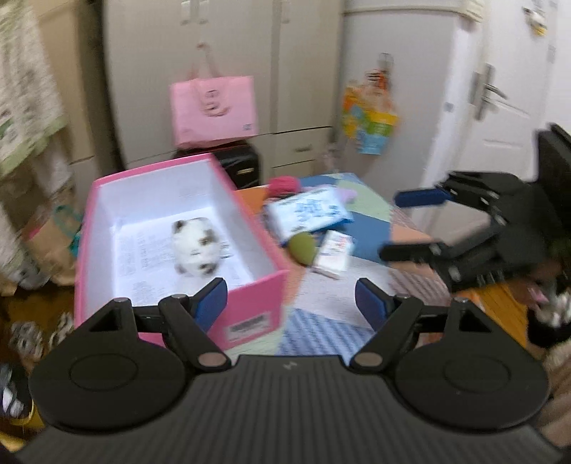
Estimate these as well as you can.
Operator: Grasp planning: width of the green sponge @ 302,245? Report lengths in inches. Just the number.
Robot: 1.7
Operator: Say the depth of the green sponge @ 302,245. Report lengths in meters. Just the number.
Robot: 0.384
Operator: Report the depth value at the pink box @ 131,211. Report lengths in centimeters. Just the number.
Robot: 40.9
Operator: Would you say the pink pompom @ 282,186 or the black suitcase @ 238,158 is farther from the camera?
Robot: black suitcase
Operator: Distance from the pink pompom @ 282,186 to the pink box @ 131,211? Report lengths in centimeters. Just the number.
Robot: 27.4
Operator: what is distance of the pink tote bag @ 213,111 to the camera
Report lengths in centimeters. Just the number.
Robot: 92.4
